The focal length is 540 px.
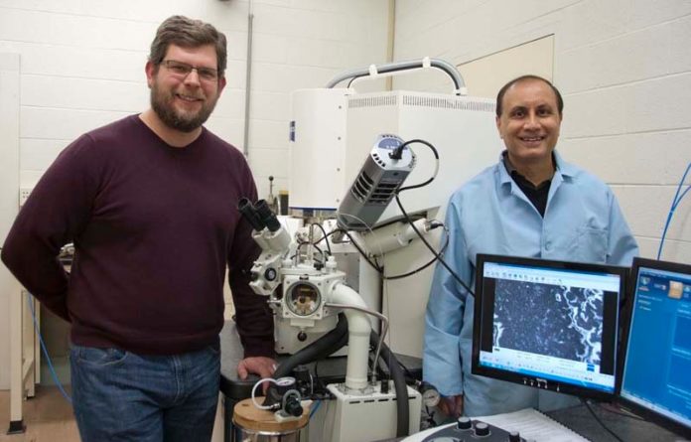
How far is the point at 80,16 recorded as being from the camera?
3.17m

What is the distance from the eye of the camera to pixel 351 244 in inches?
65.8

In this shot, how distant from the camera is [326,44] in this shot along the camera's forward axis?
3.65 metres

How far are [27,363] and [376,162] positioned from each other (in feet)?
8.58

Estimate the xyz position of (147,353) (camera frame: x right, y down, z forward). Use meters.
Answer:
(-0.46, 0.31, 1.27)

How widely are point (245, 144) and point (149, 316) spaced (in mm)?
2381

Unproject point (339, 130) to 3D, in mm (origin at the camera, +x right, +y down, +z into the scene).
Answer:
(-21, -289, 1737)

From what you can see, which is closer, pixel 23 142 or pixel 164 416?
pixel 164 416

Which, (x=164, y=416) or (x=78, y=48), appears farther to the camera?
(x=78, y=48)

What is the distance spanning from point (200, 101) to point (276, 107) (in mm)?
2294

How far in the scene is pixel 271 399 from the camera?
3.87 feet

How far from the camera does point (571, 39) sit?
227 cm

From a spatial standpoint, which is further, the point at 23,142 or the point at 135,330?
the point at 23,142

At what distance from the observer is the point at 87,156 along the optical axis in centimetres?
123

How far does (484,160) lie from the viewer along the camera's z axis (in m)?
1.71

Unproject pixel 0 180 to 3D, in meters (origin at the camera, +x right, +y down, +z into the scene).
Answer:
(-1.97, -0.23, 3.10)

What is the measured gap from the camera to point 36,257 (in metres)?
1.29

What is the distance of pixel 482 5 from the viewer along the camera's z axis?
286cm

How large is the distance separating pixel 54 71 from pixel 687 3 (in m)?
3.14

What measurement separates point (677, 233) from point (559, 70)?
0.88m

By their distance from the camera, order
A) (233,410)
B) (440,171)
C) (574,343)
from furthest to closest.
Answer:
(440,171), (233,410), (574,343)

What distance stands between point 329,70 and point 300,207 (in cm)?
213

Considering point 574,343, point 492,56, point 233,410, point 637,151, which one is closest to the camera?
point 574,343
